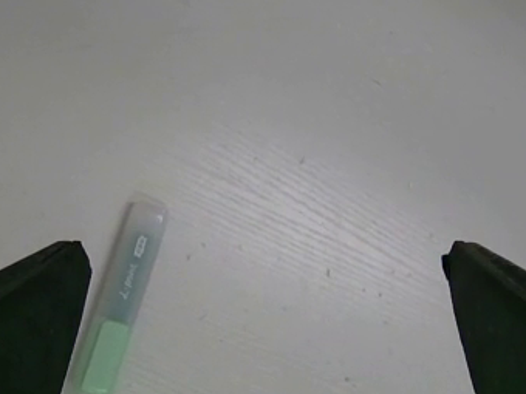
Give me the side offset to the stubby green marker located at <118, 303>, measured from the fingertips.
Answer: Roughly 4 inches left.
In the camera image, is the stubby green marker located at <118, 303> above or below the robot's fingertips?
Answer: In the camera image, the stubby green marker located at <118, 303> is below the robot's fingertips.
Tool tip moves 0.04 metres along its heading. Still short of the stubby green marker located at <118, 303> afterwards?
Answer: Yes
